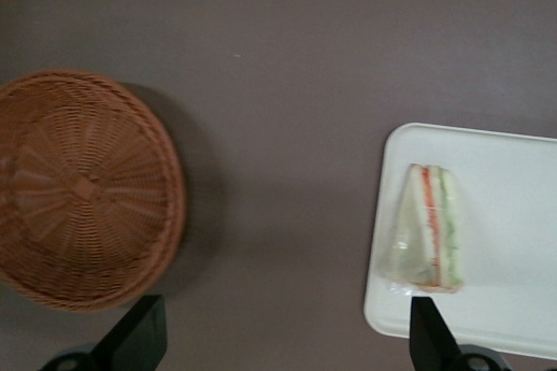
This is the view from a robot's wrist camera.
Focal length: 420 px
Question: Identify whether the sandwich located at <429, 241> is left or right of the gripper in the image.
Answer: right

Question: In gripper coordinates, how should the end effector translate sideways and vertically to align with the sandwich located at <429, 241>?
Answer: right: 14.2 centimetres and down: 9.0 centimetres

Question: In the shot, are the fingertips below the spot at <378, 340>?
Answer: no

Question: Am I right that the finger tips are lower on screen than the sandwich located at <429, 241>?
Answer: yes

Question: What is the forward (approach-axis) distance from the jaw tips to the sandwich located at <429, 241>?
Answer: 32.3 centimetres

